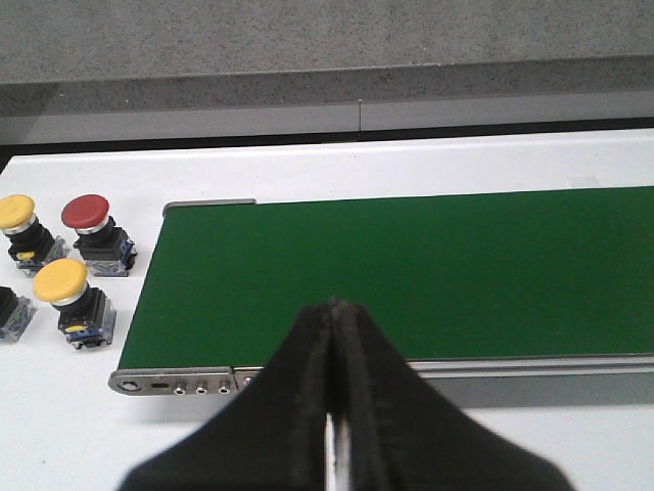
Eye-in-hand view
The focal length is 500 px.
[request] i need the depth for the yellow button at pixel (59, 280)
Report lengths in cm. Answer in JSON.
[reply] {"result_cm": 36.9}
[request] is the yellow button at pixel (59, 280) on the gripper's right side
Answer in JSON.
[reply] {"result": false}
